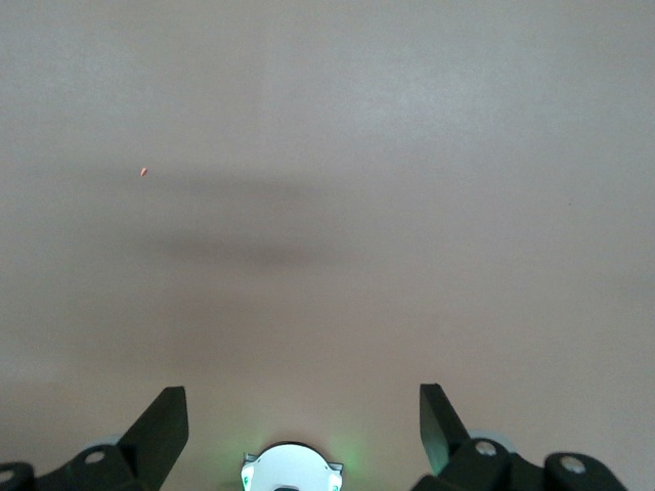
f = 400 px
Operator: Estimate the true distance between point (9, 264) and point (360, 469). A rough figure will do.
Robot: 706 millimeters.
Operator: Give me the range from the camera to point (9, 264). A rough figure will do.
Robot: 643 millimeters.
Operator: If you measured straight from point (207, 375) to point (499, 429) with a ruler, what would you get? A rough figure will do.
Robot: 528 millimeters.
Operator: Determine whether point (499, 429) is located at a distance greater than 2000 millimeters from the camera. Yes or no?
Robot: No.
Operator: Where along the depth axis is point (565, 193), counting from the camera? A rough figure will do.
Robot: 582 millimeters.
